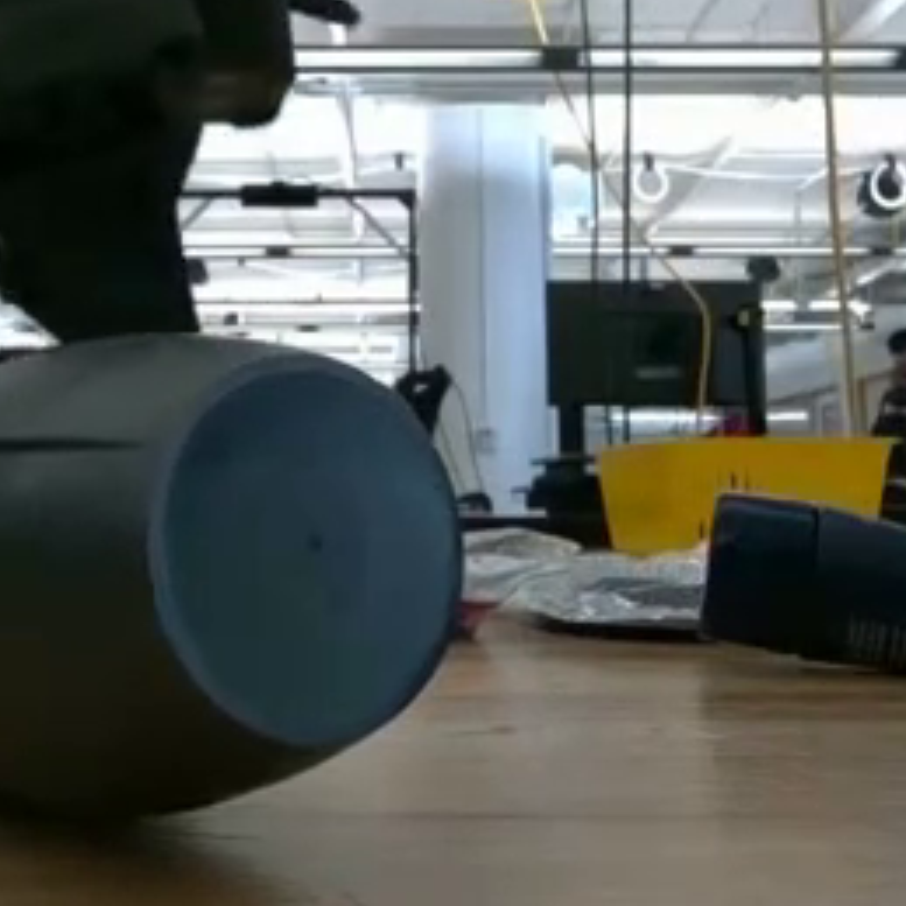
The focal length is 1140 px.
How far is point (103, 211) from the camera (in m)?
0.323
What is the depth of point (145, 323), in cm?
32.2
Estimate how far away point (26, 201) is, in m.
0.300
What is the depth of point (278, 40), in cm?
35.7
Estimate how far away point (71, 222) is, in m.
0.316
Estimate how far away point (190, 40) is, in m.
0.276
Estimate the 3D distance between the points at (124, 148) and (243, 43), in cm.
6.9
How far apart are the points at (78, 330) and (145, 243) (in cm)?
5.9
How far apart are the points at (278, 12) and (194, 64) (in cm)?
7.9
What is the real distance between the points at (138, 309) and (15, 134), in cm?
6.3
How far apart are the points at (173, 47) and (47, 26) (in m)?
0.029
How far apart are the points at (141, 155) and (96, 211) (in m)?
0.025
